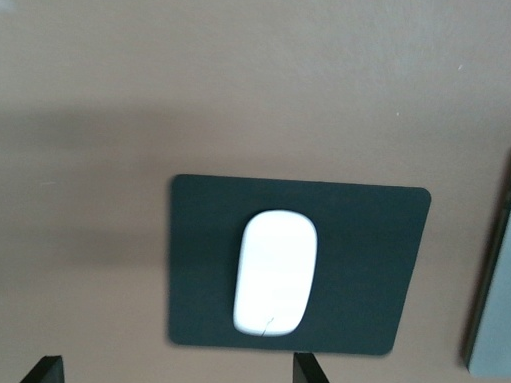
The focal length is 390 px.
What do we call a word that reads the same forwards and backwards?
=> It is called a palindrome.
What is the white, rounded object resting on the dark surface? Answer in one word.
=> Mouse
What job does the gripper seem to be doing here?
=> It may be getting ready to pick up or move something on the table, though it isn't holding anything yet.
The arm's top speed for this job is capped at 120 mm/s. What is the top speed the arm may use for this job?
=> The arm may move at up to 120 mm/s.
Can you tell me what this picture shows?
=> A white computer mouse sits on a dark mouse pad on a brownish tabletop, with dark gripper tips at the bottom edge and part of a pale object at the right.
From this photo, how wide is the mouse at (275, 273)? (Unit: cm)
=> approx. 6.0 centimetres
